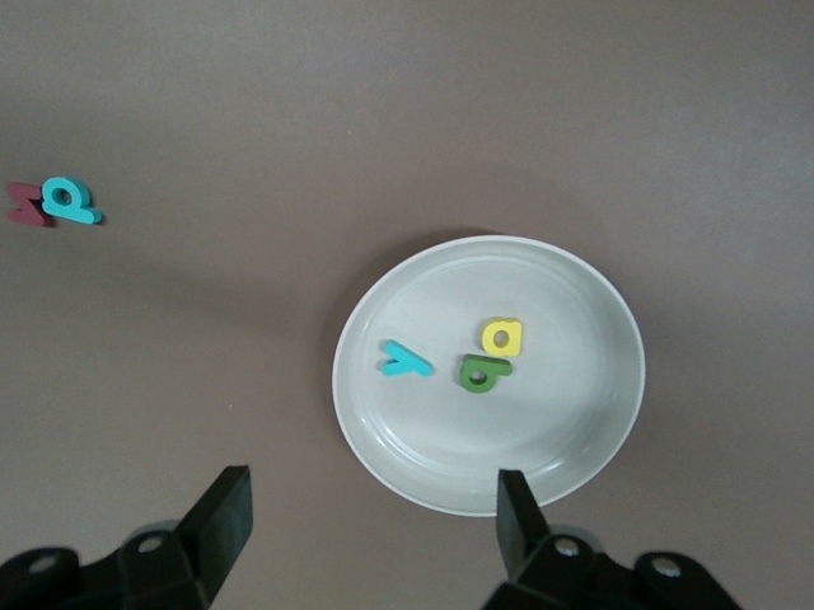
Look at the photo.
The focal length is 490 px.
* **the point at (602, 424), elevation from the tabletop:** 1.6 cm
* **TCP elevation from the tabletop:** 17.1 cm
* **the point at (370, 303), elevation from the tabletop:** 2.1 cm
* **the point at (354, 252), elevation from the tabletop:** 0.0 cm
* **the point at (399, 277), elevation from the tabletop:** 1.9 cm
